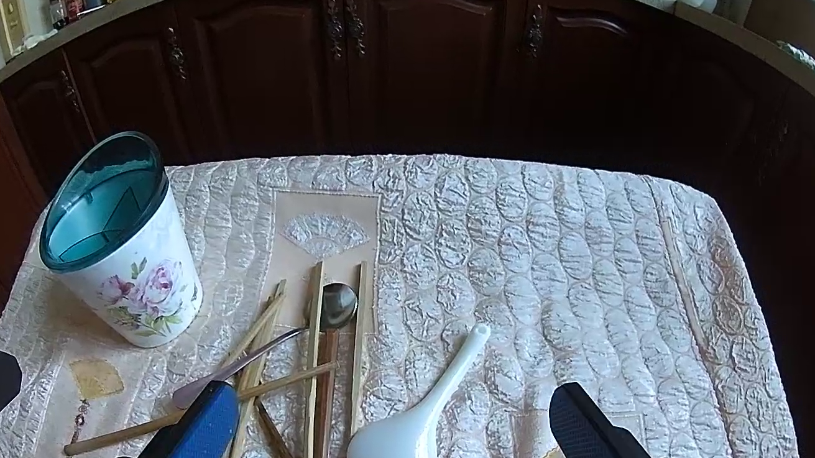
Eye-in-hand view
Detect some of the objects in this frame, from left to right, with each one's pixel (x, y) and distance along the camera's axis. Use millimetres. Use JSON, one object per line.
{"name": "wooden chopstick", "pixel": [95, 443], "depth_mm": 212}
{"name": "white floral cup", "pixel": [113, 233], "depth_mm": 263}
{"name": "metal spoon", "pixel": [339, 301], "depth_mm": 295}

